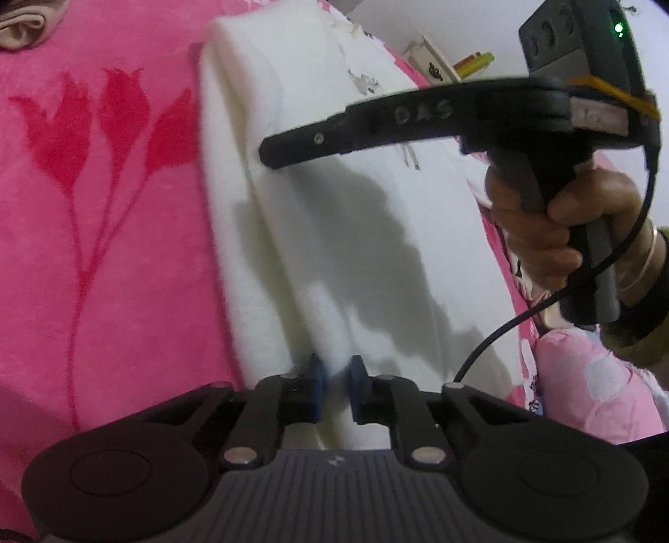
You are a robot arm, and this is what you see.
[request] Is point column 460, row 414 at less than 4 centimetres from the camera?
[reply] no
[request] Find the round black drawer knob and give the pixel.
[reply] The camera can't see the round black drawer knob from here.
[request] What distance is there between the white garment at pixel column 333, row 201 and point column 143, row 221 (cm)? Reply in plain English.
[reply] A string stretched from the white garment at pixel column 333, row 201 to point column 143, row 221 would measure 10.4 centimetres.
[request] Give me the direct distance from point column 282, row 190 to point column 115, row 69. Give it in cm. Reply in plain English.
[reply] The segment joining point column 282, row 190 and point column 115, row 69 has a length of 12.2 centimetres.
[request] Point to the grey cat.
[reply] The camera can't see the grey cat from here.
